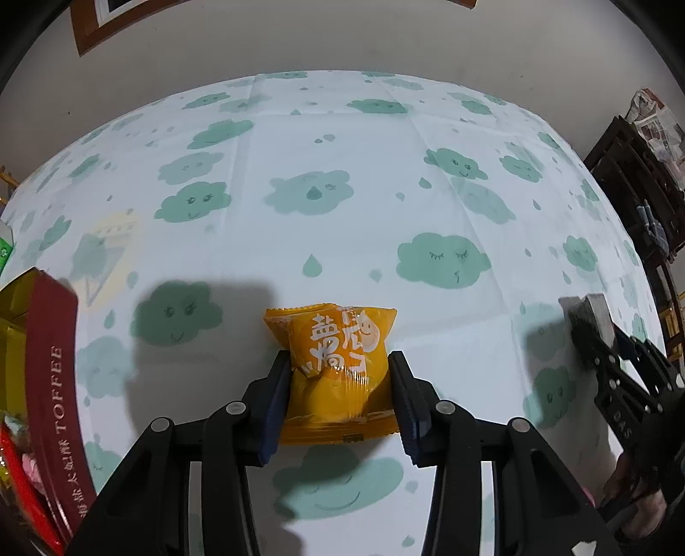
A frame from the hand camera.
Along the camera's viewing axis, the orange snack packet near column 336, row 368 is 9.4 centimetres out.
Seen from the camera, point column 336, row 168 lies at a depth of 19.6 centimetres.
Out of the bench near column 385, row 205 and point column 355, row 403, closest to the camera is point column 355, row 403.
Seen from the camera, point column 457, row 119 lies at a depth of 26.4 centimetres.
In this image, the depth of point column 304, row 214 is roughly 17.5 centimetres.
